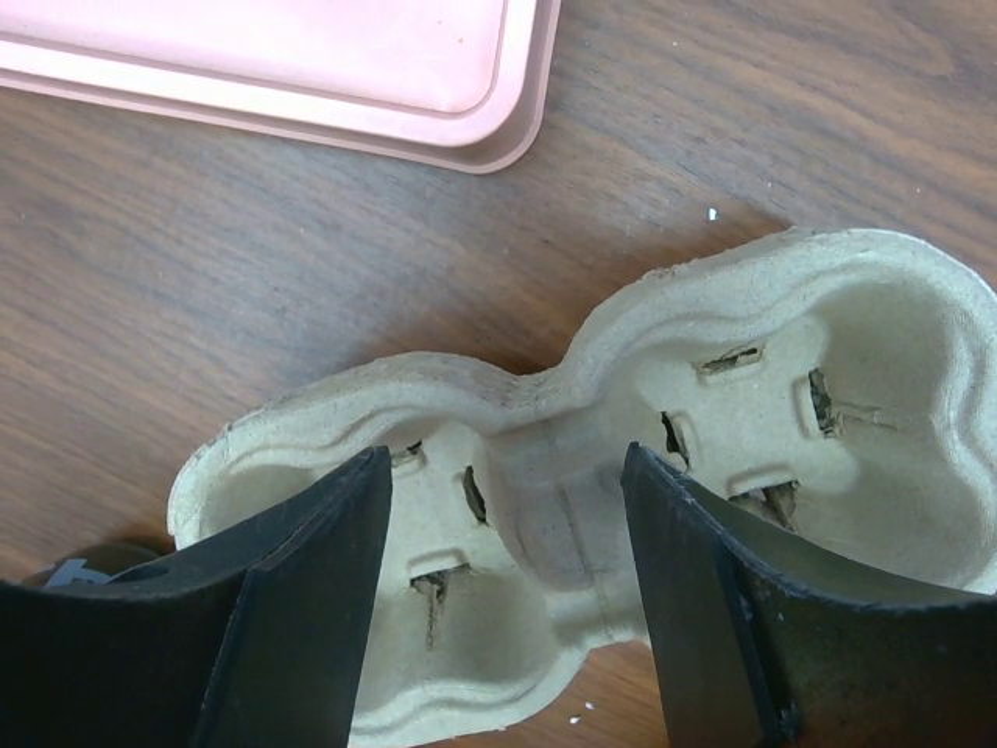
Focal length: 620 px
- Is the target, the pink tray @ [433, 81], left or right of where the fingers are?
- It's left for the pink tray @ [433, 81].
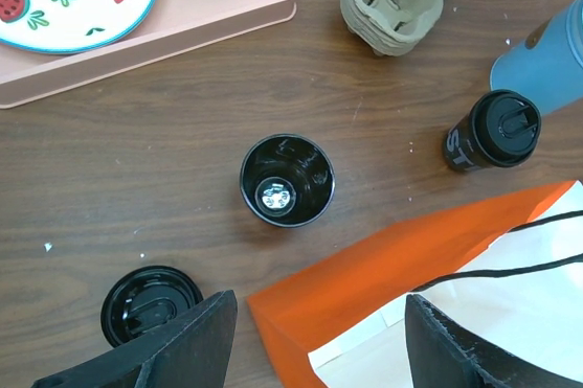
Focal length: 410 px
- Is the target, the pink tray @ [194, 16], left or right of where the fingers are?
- It's left for the pink tray @ [194, 16].
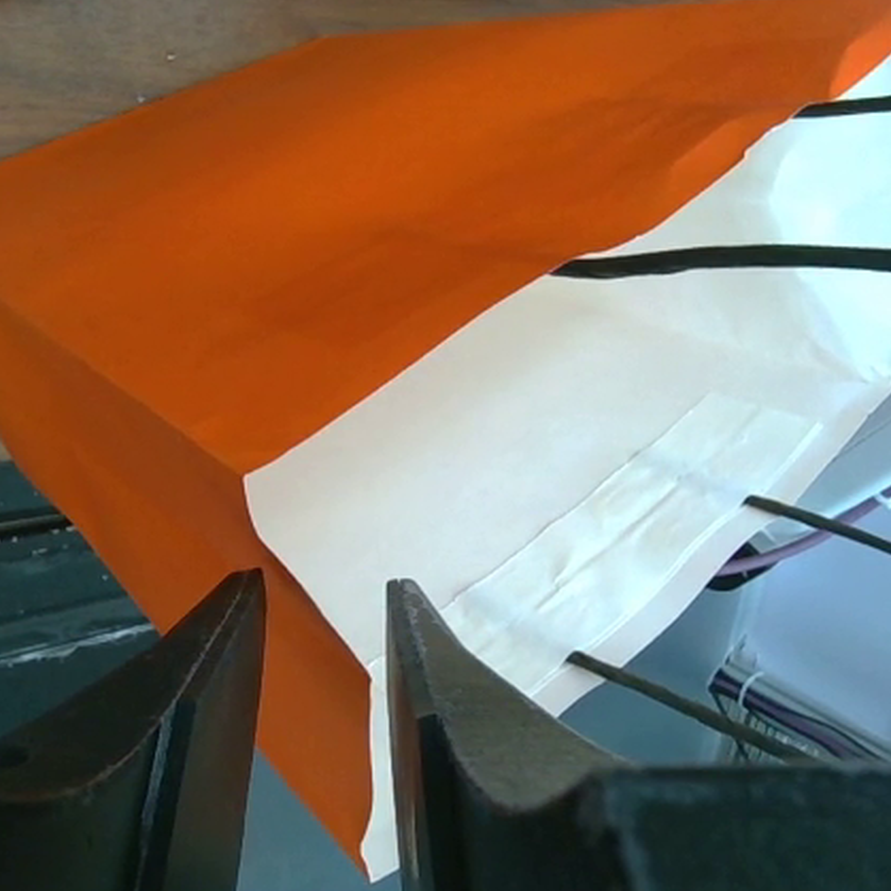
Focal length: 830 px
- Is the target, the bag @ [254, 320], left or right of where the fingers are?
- It's left for the bag @ [254, 320].
